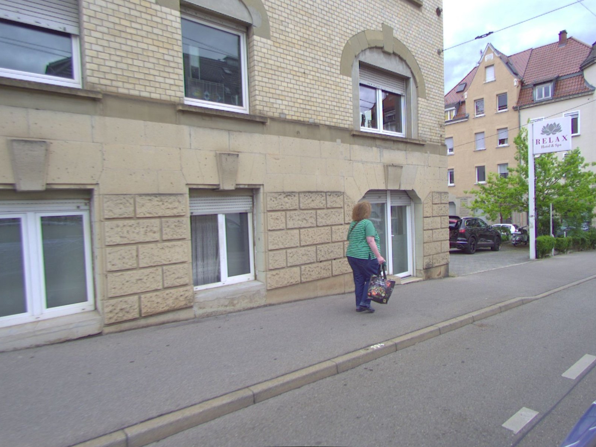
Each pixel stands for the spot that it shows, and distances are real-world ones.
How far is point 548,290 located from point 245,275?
6.72 m

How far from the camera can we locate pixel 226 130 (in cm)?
557

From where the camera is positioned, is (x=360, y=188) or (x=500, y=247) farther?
(x=500, y=247)

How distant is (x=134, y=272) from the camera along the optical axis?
15.6ft

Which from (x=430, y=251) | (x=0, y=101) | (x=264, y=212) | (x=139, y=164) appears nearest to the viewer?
(x=0, y=101)

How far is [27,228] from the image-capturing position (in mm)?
4355

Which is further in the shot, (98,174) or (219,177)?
(219,177)

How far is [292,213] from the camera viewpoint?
248 inches

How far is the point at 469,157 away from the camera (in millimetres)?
36856

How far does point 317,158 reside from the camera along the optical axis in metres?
6.74

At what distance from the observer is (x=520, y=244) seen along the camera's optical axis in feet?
68.3

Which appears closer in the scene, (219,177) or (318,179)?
(219,177)

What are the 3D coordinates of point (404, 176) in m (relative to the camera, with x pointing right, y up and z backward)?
(2.45, 1.05, -8.41)

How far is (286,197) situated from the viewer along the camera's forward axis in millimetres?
6259

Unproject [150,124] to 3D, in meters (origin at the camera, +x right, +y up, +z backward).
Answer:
(-1.94, 1.26, -4.90)

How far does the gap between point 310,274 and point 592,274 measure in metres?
9.15

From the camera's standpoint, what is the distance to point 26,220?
4.36 meters

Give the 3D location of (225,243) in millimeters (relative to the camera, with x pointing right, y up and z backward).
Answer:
(-1150, -304, -5937)

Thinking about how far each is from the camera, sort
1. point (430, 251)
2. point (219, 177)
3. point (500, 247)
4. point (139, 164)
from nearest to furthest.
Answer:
1. point (139, 164)
2. point (219, 177)
3. point (430, 251)
4. point (500, 247)

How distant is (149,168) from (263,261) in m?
2.25

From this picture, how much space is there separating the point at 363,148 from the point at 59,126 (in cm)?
519

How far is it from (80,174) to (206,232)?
2128 millimetres

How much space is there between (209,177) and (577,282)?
9.41 metres
